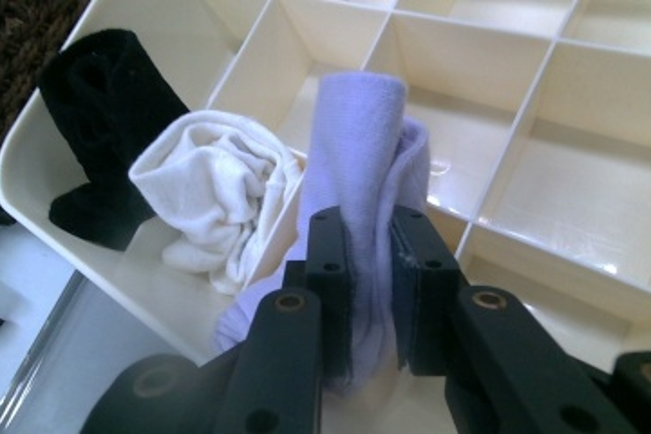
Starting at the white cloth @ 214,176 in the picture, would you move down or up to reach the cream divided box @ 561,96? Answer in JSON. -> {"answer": "up"}
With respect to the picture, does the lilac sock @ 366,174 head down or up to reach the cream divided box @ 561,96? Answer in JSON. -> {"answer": "up"}
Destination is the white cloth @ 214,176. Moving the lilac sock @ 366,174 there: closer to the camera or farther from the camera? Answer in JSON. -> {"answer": "farther"}
